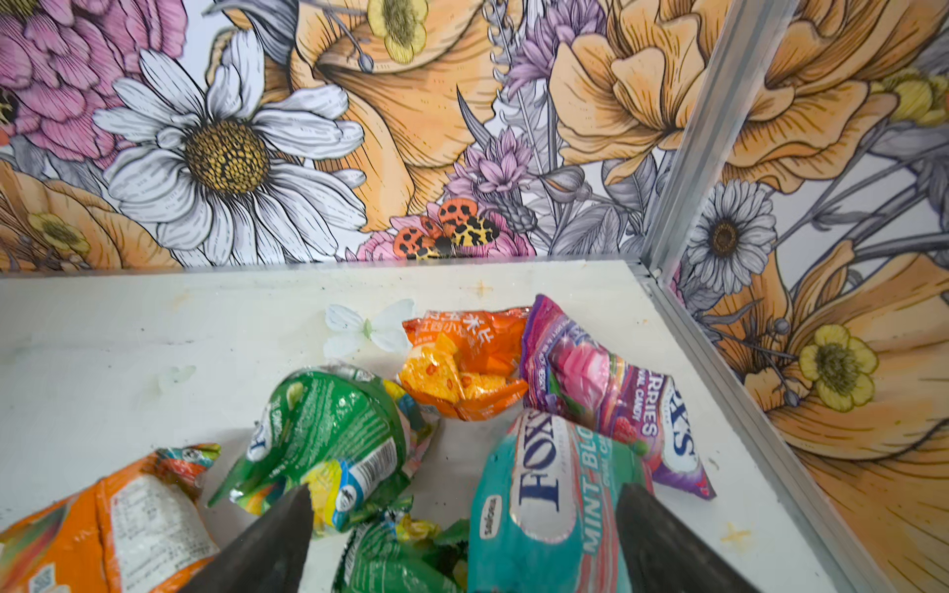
**If a wiper moved leftward across the whole photo, which would it pass later, the crumpled orange packet located at [462, 364] or the purple-pink berry candy packet located at [606, 396]?**
the crumpled orange packet

**Hauling the purple-pink berry candy packet located at [606, 396] over to the crumpled orange packet located at [462, 364], which side of the purple-pink berry candy packet located at [606, 396] is the trailing side, right or left?**
right

